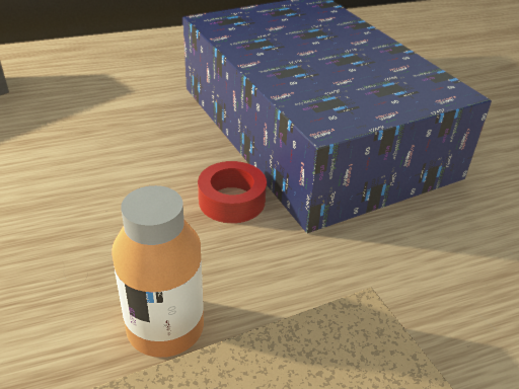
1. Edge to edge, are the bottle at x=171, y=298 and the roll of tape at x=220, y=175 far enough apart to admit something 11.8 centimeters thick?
no
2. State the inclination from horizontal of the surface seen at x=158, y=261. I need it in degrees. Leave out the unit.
62
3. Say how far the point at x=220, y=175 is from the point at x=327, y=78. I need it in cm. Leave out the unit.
11.0
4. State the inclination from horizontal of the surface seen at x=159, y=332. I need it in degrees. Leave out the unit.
90
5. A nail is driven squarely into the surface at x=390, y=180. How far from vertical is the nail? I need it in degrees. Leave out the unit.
90
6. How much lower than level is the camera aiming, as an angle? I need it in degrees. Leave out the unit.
39
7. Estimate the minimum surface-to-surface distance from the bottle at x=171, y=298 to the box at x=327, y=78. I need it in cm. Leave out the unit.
9.8
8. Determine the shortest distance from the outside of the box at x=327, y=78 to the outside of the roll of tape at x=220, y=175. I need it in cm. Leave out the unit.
0.7
